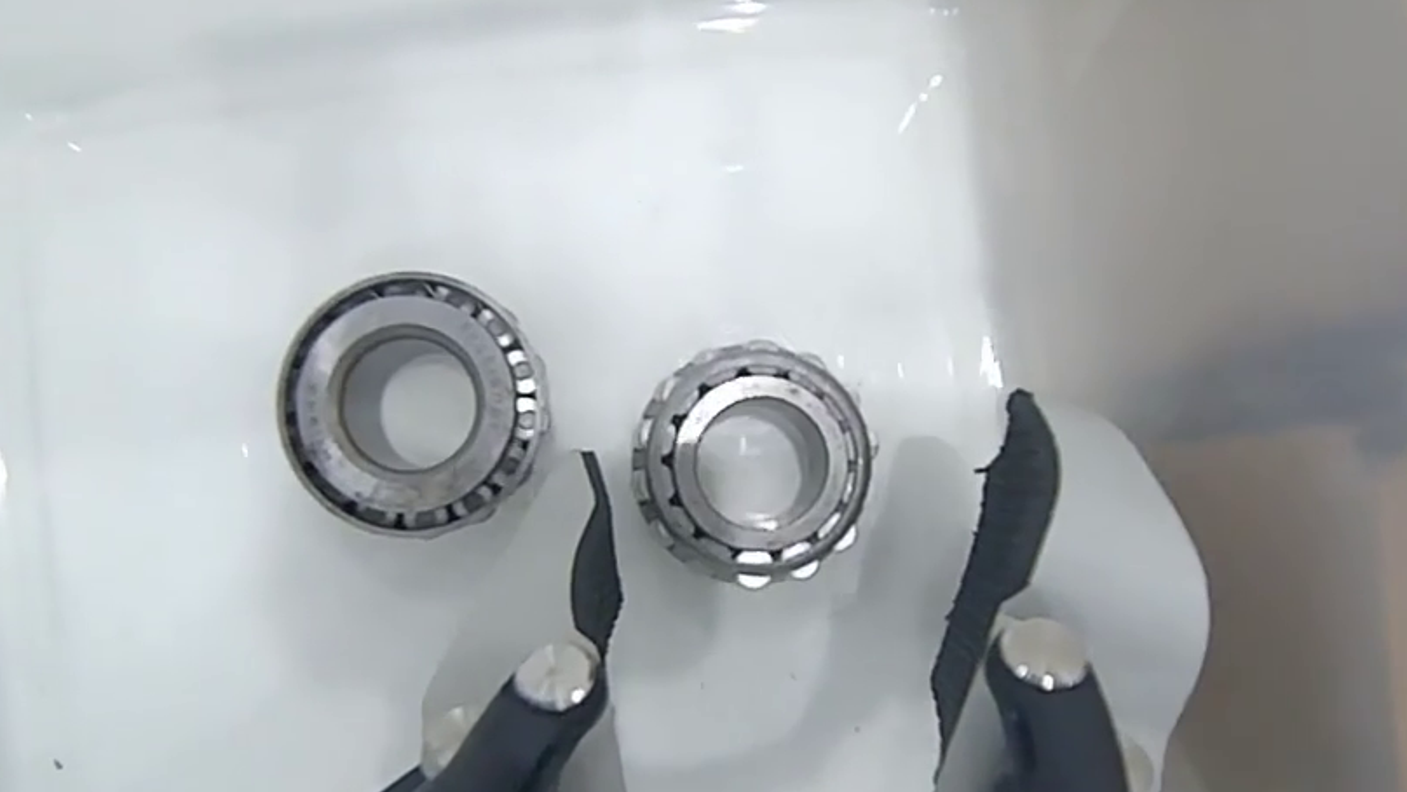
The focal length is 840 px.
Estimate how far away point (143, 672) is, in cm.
13.4
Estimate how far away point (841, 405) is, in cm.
12.4
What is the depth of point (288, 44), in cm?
13.5
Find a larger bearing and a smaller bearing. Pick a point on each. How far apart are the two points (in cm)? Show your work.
Larger bearing: at (408, 426), depth: about 12.7 cm
Smaller bearing: at (754, 459), depth: about 13.2 cm
Gap in the image plane: about 5.2 cm
Depth gap = 13.2 - 12.7 = 0.5 cm
Distance = sqrt(gap in the image plane^2 + depth gap^2) = sqrt(5.2^2 + 0.5^2) = 5.2 cm
